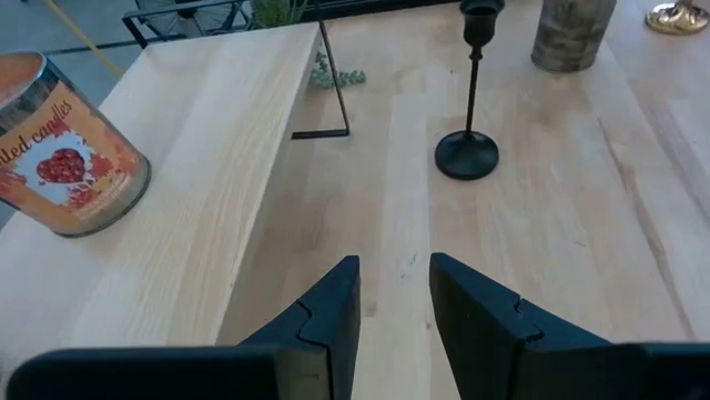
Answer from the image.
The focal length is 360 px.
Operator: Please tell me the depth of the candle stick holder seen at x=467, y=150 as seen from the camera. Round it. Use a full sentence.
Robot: From the viewpoint of this photo, the candle stick holder seen at x=467, y=150 is 39 cm away.
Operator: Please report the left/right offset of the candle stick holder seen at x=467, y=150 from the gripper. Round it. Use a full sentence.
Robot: The TCP must translate sideways to align with the candle stick holder seen at x=467, y=150, by 11 cm to the right.
